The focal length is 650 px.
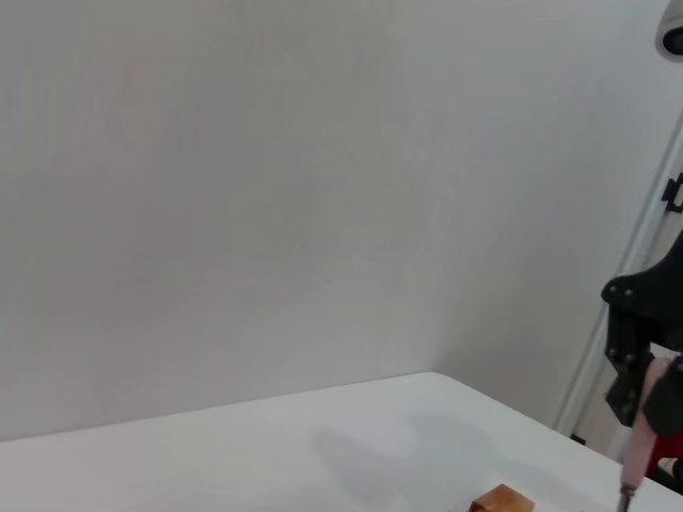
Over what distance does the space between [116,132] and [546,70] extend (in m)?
0.56

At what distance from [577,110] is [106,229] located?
0.70 metres

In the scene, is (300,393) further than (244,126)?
Yes

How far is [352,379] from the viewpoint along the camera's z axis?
691 mm

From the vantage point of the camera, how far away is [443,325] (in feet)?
2.67

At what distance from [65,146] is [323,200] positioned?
231 mm

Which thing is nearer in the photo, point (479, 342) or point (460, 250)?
point (460, 250)

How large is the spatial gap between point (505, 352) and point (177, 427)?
0.67 meters

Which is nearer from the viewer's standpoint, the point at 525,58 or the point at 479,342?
the point at 525,58

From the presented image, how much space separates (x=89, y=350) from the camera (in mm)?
422

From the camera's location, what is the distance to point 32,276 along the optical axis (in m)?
0.37

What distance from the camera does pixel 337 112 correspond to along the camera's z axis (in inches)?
20.44

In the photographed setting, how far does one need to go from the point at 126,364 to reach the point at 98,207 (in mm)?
118

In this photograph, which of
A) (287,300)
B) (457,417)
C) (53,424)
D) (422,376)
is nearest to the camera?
(53,424)

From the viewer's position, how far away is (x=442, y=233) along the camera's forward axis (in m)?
0.72

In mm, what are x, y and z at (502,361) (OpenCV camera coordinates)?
(265, 162, 1030)

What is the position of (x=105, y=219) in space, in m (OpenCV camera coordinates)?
(-0.139, -0.024, 0.396)

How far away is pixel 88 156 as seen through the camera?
0.37 m

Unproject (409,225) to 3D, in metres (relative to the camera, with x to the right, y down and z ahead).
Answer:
(0.076, -0.034, 0.663)

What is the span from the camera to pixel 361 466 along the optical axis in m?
0.51

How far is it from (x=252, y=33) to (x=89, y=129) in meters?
0.13

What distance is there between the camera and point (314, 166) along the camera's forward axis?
20.53 inches

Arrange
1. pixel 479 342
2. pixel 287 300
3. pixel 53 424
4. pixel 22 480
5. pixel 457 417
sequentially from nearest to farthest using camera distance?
pixel 22 480 → pixel 53 424 → pixel 287 300 → pixel 457 417 → pixel 479 342
